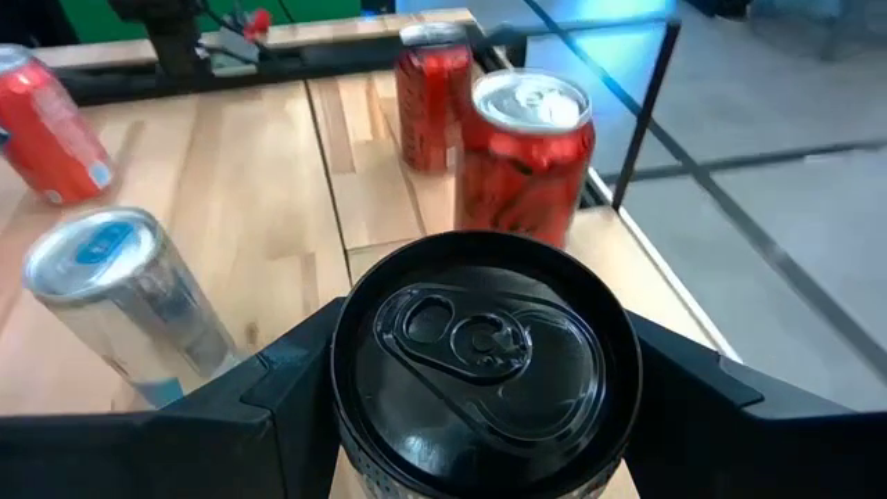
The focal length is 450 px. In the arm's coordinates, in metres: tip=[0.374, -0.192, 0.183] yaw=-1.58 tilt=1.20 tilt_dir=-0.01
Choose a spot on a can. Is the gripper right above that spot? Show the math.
Can: pixel (528, 130)
Going straight down, the gripper lands at: (483, 321)
Error right in the picture: about 0.027 m
Error up in the picture: about 0.105 m
Picture right, in the arm's axes = (cos(yaw), sin(yaw)) = (cos(-1.58), sin(-1.58)) = (-0.009, -1.000)
Picture up, in the arm's axes = (-sin(yaw), cos(yaw)) = (1.000, -0.009)
Move = error right * picture right + error up * picture up = 0.027 * (-0.009, -1.000) + 0.105 * (1.000, -0.009) = (0.105, -0.028) m
New position = tip + move = (0.374, -0.192) + (0.105, -0.028) = (0.479, -0.220) m
Distance to move = sqrt(0.105^2 + (-0.028)^2) = 0.109 m
Lined up (within 0.02 m)? 0.109 >= 0.02, so no
